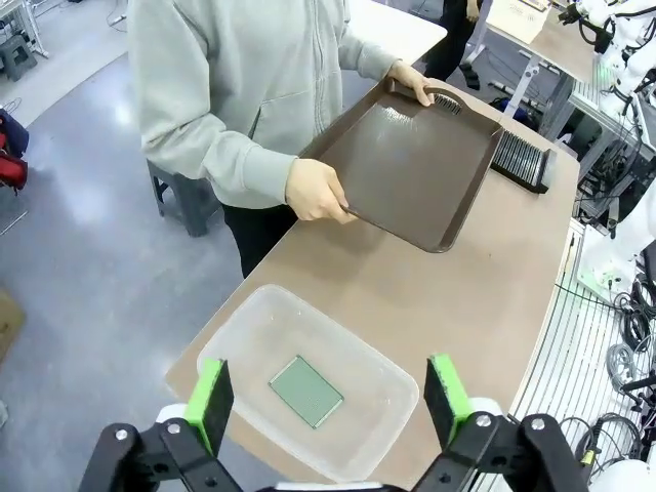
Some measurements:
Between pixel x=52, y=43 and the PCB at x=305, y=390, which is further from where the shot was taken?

pixel x=52, y=43

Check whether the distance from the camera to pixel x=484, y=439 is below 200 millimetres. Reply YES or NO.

YES

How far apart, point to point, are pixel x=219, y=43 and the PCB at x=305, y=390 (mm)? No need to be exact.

608

